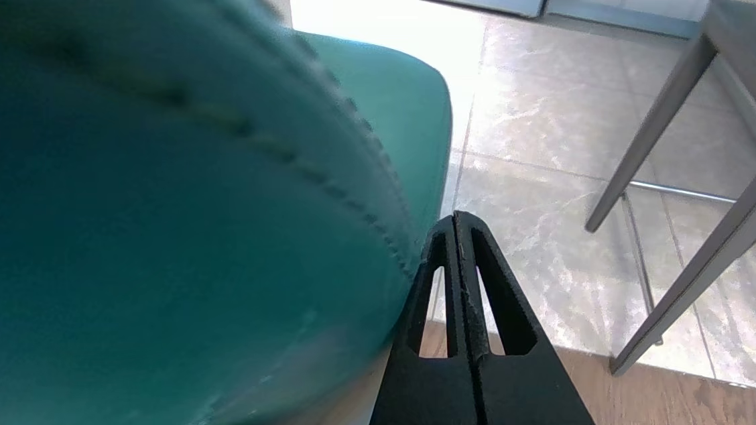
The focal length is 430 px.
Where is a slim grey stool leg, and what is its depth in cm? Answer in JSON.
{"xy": [700, 52], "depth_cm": 82.4}
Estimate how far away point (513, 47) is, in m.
1.882
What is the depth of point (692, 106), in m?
1.722
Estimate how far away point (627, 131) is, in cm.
155.0
